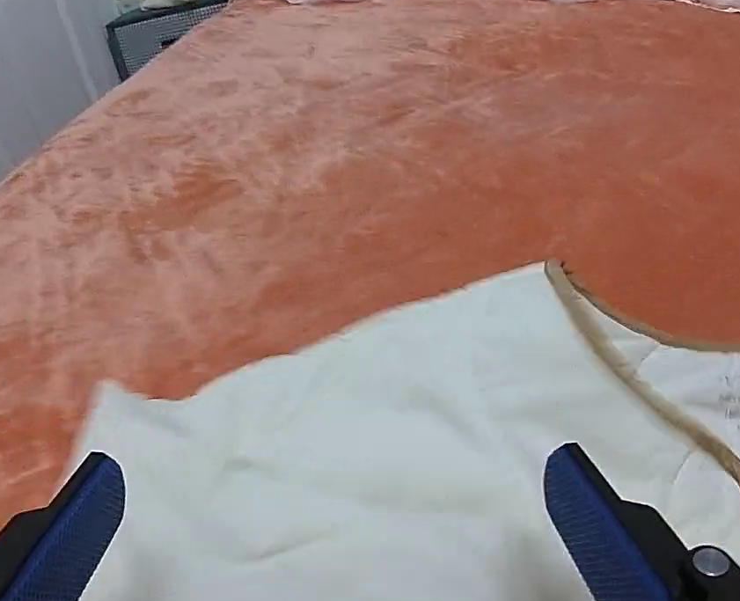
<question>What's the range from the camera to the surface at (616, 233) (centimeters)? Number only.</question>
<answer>29.2</answer>
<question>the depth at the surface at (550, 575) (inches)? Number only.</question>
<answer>5.3</answer>
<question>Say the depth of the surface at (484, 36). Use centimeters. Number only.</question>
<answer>59.9</answer>
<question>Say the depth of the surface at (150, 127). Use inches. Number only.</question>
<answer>19.5</answer>
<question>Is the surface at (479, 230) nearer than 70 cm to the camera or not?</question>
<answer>Yes</answer>
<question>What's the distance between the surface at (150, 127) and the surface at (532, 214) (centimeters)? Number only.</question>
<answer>38.8</answer>
